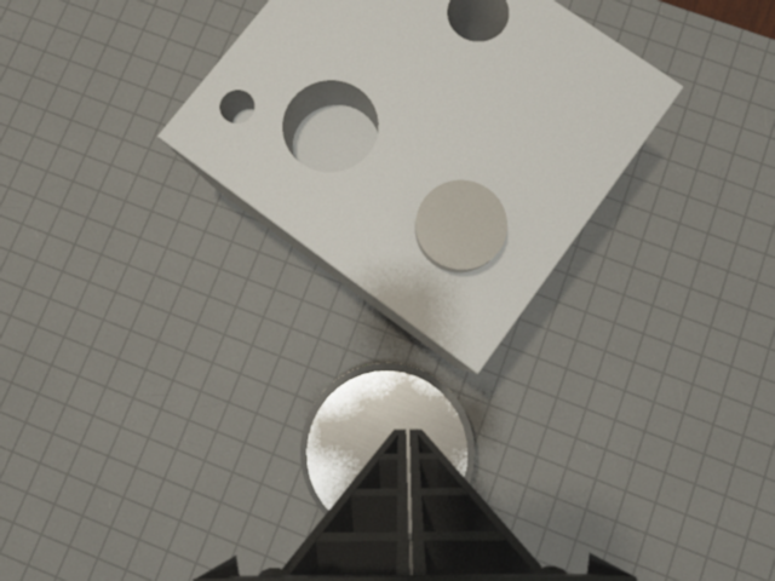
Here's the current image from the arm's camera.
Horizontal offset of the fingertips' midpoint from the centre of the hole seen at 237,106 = 0.149 m
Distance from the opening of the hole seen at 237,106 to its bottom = 0.019 m
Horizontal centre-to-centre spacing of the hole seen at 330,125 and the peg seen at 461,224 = 0.072 m
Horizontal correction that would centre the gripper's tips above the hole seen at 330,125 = 0.125 m
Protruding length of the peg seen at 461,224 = 0.009 m
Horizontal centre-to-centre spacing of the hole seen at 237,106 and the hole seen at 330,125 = 0.042 m
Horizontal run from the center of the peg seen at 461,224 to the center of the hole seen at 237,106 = 0.111 m
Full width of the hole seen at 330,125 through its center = 0.042 m
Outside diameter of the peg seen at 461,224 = 0.037 m
